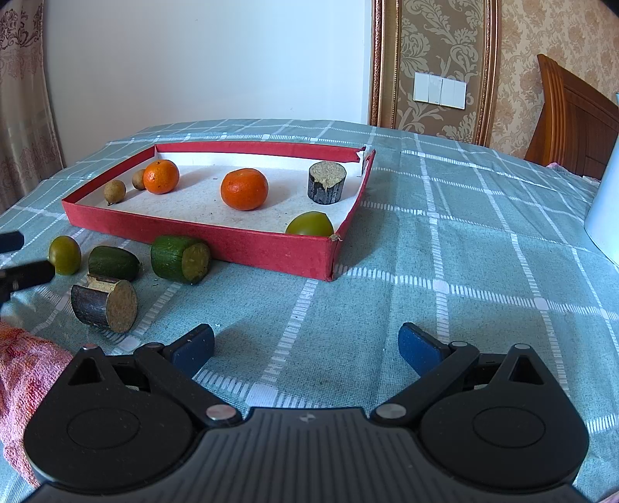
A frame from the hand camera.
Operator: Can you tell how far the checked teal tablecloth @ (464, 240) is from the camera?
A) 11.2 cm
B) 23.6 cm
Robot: B
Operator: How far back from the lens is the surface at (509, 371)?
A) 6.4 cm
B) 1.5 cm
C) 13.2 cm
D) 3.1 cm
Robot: A
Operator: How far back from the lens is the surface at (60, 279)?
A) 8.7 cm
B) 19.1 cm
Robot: B
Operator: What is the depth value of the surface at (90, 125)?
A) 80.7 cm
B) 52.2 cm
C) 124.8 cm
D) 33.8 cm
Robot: A
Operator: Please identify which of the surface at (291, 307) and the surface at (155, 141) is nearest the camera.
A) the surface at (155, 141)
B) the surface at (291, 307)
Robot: B
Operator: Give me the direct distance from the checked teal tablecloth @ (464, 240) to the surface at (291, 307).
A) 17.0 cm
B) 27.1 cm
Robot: A
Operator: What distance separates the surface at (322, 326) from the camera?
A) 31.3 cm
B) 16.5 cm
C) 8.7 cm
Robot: B
